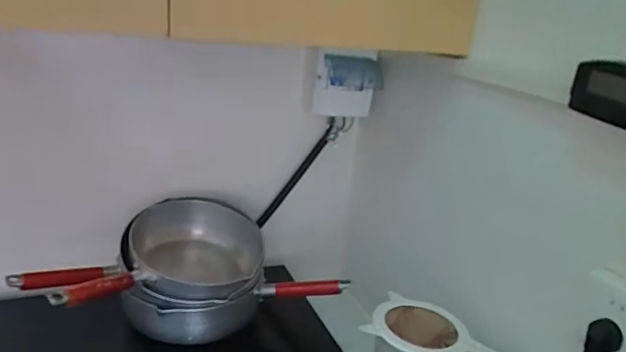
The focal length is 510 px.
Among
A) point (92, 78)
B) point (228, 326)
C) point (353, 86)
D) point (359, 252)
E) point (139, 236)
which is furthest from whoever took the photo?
point (359, 252)

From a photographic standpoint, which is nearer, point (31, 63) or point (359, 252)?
point (31, 63)

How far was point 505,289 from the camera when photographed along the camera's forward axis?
1.11 meters

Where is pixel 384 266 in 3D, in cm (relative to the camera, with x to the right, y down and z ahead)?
(17.1, 21.8, 121.0)

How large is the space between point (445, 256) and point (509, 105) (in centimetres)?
41.5

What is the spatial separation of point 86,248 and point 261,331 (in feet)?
1.42

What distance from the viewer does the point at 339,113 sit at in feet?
3.43

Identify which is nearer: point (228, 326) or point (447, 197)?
point (228, 326)

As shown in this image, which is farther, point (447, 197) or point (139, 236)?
point (447, 197)

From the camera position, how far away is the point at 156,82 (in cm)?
78.6

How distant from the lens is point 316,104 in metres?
1.01

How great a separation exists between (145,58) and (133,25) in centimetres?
5.7

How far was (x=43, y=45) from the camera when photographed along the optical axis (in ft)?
2.08

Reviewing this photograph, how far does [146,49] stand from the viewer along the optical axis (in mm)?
665

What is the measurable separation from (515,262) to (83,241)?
3.051 feet

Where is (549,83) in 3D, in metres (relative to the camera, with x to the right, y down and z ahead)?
(0.399, -0.156, 0.841)

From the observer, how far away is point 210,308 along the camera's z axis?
2.660 feet

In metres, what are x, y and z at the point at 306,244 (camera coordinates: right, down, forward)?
(-0.015, 0.161, 1.191)

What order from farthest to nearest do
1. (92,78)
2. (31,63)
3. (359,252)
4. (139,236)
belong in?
(359,252) → (139,236) → (92,78) → (31,63)

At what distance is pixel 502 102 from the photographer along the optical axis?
36.04 inches

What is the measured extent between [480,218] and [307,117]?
0.45 meters

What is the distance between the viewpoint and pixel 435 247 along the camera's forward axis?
1.18 m

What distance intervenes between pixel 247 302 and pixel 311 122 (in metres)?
0.39
